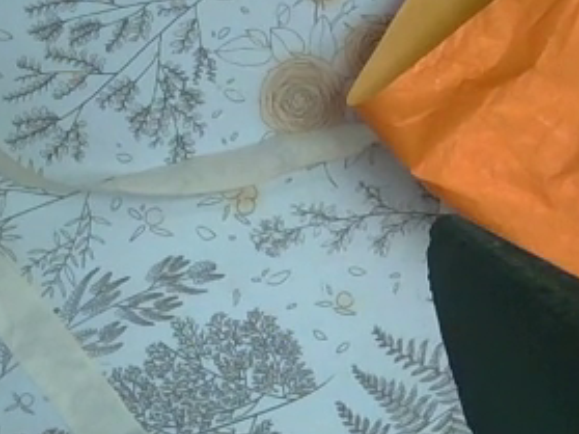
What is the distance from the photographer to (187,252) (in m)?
0.364

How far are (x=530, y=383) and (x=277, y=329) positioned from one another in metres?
0.268

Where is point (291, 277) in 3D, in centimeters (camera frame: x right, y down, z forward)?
(0.0, 2.7, 37.4)

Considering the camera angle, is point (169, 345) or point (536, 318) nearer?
point (536, 318)

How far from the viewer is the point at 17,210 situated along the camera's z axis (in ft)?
1.140

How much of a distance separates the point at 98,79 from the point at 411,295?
173 millimetres

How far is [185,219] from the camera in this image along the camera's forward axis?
363 millimetres

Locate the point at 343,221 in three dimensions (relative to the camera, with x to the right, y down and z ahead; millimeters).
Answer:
(24, 1, 377)

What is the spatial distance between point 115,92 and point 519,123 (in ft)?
0.559

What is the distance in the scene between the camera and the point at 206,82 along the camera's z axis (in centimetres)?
36.0

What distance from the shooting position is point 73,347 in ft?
1.170

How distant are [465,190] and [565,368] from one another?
237mm

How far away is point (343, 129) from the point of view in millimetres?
374

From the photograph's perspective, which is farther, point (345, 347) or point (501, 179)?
point (345, 347)

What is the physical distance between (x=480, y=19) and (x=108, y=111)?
0.528 ft

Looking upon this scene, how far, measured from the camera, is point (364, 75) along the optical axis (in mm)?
366

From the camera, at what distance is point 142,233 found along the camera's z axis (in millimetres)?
359

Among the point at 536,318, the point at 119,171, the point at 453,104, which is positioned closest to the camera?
the point at 536,318

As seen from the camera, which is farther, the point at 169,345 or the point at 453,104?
the point at 169,345

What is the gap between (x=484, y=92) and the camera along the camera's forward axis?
0.332m

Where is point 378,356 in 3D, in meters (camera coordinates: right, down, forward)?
(0.039, 0.062, 0.385)

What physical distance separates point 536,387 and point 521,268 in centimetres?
1.6

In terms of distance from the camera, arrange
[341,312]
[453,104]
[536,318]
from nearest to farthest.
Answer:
1. [536,318]
2. [453,104]
3. [341,312]
